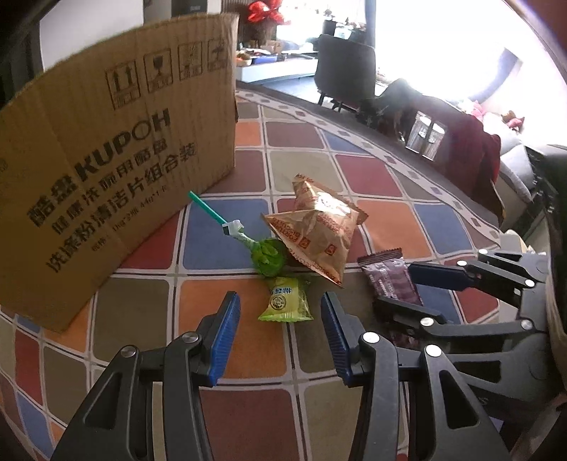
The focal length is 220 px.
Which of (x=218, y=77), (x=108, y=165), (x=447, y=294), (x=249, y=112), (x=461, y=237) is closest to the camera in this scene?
(x=108, y=165)

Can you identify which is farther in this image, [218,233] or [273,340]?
[218,233]

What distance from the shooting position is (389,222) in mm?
190

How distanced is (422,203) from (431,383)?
0.728 ft

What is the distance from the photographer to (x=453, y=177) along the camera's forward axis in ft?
1.512

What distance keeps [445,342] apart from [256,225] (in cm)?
15.4

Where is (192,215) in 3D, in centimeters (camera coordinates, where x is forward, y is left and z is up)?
(17.2, 7.5, 2.1)

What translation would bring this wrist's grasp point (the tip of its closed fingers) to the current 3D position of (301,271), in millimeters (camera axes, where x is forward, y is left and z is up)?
(23, -14, 13)

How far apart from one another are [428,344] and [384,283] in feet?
0.220

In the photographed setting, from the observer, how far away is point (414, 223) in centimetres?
19.3

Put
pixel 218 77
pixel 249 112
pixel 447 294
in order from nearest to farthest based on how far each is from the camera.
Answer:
pixel 218 77 → pixel 447 294 → pixel 249 112

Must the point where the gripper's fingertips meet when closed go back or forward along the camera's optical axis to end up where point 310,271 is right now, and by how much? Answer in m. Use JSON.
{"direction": "forward", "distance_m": 0.024}

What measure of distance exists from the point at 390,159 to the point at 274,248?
0.225m

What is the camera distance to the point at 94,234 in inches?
4.01

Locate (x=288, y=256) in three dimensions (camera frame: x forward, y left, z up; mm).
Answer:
(141, -5, -10)

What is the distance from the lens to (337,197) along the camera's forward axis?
6.43 inches

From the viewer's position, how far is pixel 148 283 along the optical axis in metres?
0.137

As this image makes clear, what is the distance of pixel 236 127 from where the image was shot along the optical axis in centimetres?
25.5

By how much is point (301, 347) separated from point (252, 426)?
0.203 ft

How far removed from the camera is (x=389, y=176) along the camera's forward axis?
0.755 ft

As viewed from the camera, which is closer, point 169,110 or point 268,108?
point 169,110

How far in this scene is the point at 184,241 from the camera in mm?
159

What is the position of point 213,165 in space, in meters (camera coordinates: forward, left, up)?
(0.173, 0.058, 0.065)

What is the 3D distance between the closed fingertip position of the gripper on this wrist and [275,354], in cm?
3.6

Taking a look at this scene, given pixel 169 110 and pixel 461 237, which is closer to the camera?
pixel 169 110

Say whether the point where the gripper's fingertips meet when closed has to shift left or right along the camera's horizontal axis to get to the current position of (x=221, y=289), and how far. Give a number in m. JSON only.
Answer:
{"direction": "left", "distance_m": 0.040}

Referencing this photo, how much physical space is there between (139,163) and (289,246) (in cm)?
10.8
